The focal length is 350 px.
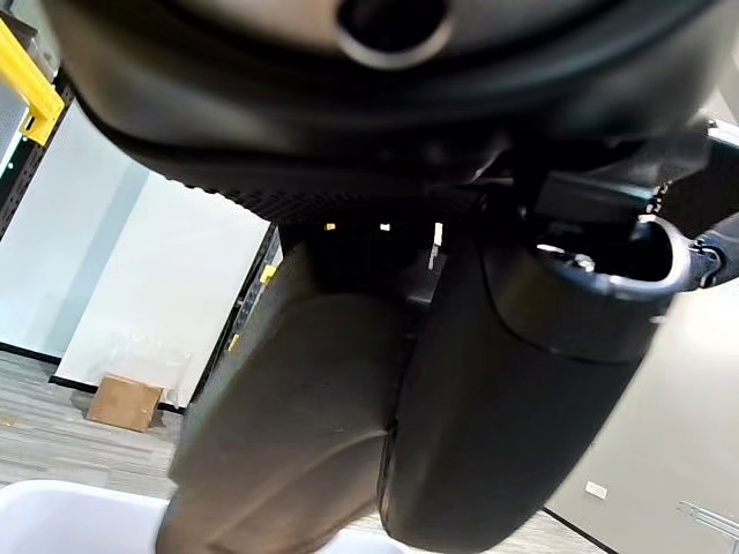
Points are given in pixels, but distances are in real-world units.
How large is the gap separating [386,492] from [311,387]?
1.24 inches

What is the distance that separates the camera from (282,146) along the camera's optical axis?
52 millimetres

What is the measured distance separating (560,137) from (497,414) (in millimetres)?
46

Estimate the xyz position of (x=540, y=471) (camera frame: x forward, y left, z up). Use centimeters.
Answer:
(6.9, -3.0, -3.5)

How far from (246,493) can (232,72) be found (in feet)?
0.368

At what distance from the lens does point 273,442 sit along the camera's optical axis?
0.096 meters

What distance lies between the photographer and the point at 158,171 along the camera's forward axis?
2.37 inches

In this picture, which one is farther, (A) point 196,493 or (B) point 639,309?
(A) point 196,493

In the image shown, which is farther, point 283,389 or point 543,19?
point 283,389

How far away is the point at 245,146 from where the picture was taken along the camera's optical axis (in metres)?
0.052

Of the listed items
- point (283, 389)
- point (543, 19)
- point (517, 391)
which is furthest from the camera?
point (283, 389)

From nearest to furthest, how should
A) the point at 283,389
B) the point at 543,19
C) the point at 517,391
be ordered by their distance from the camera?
the point at 543,19 < the point at 517,391 < the point at 283,389

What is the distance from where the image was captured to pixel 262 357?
0.085 meters

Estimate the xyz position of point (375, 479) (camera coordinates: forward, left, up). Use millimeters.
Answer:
(99, 3, -53)

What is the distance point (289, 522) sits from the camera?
11.4 centimetres

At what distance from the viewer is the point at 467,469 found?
70 mm

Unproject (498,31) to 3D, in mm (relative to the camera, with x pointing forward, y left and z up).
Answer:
(41, -13, 31)

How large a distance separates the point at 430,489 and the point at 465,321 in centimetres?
4.0

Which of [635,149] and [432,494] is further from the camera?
[432,494]

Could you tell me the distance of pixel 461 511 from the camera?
76 mm

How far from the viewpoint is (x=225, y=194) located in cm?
6.4

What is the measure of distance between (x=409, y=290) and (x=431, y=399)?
23mm
